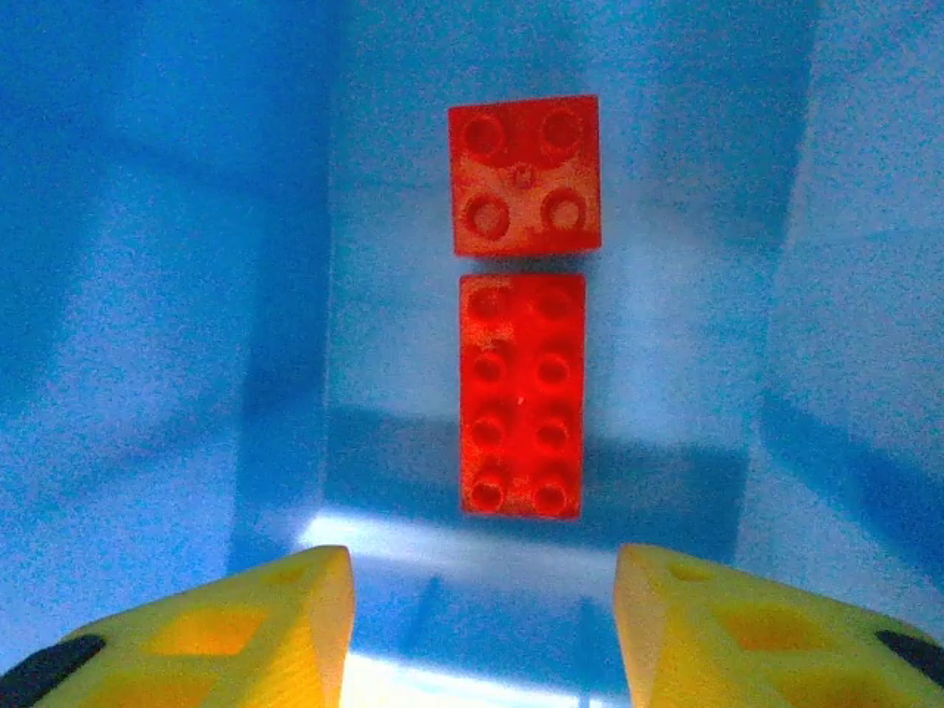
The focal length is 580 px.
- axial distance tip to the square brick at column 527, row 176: 2.2 in
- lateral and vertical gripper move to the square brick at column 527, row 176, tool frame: 0.4 in to the right; 2.1 in up
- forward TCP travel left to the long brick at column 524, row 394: 2.3 in
